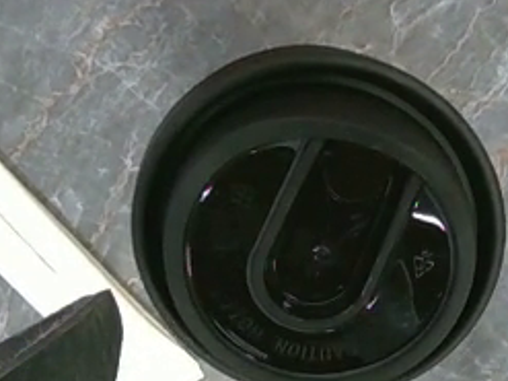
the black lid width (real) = 87 millimeters
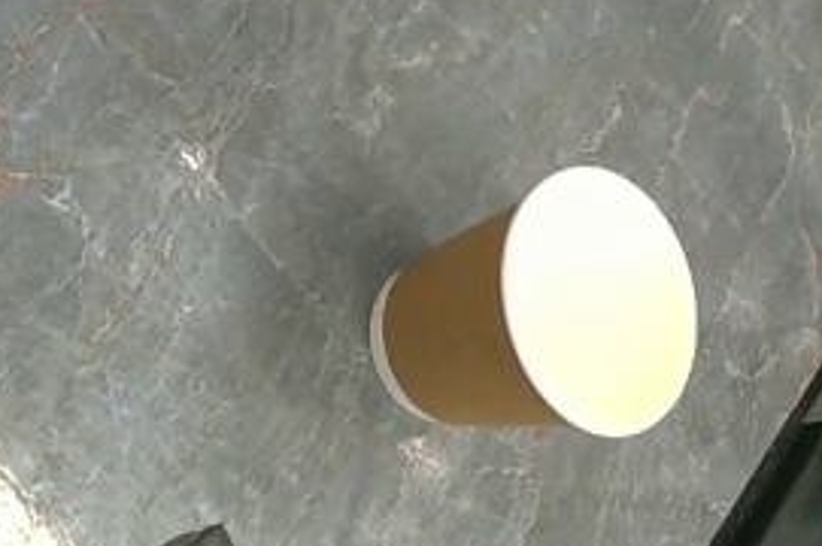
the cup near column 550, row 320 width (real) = 72 millimeters
